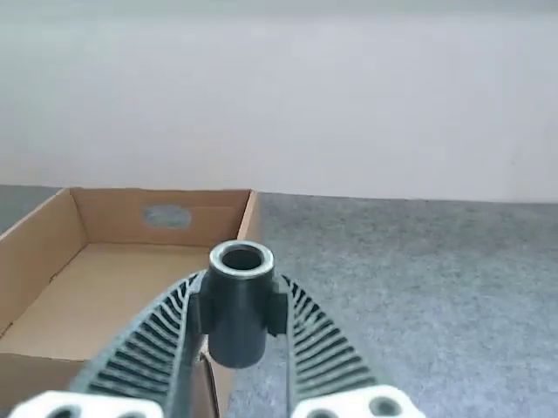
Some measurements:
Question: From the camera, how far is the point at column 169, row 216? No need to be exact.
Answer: 17 in or so.

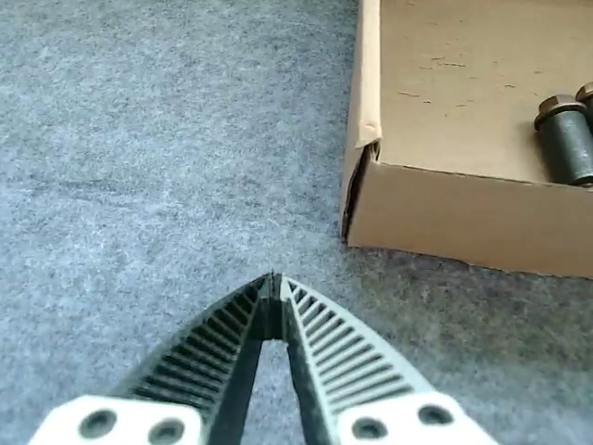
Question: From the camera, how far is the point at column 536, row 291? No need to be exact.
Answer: 6 in or so.

